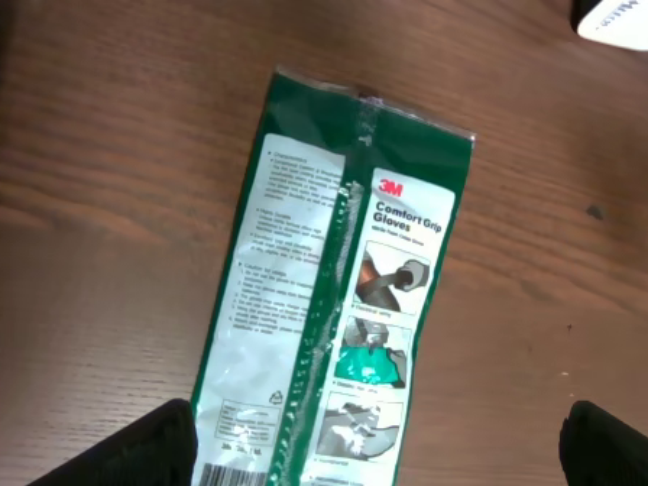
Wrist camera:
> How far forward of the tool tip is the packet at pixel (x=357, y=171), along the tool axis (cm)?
21.7 centimeters
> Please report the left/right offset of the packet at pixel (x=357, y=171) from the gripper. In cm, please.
Left by 1.0 centimeters
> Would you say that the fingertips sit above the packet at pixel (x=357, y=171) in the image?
No
